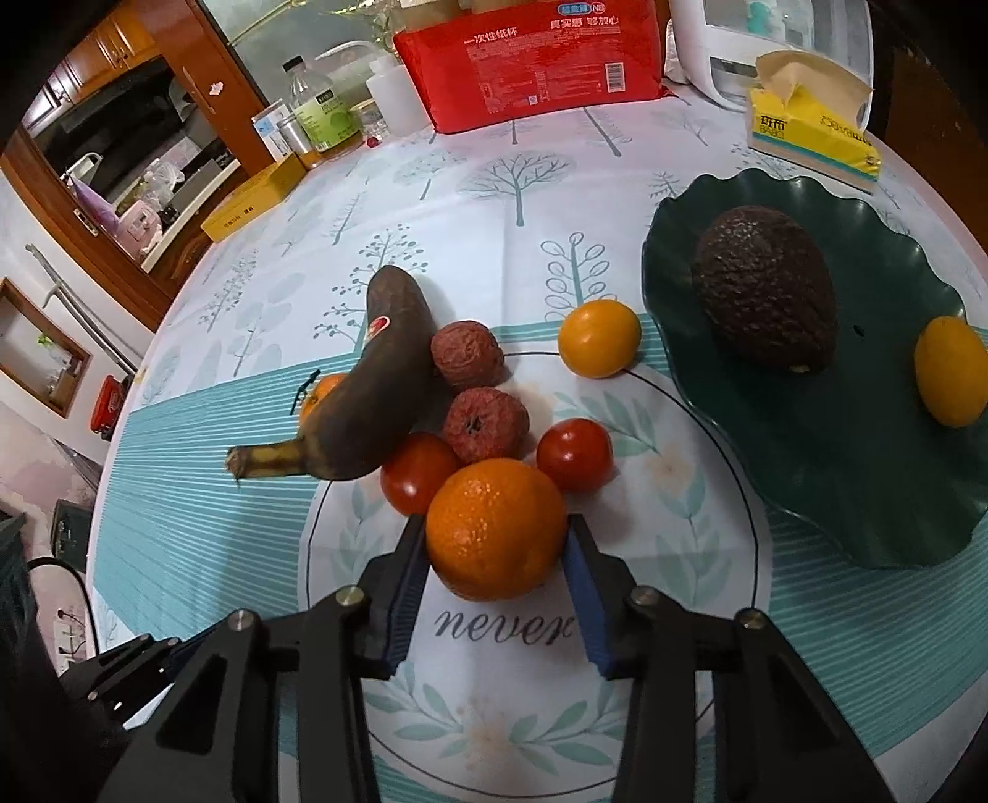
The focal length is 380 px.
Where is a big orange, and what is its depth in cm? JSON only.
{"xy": [495, 522], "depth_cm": 9.8}
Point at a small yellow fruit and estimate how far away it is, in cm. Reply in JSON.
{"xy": [602, 333], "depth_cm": 13.7}
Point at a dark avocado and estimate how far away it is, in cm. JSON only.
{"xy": [763, 285], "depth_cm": 9.9}
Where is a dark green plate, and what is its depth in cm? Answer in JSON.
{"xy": [807, 464], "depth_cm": 10.5}
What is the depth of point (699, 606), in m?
0.108
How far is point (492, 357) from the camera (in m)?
0.155
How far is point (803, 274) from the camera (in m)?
0.094
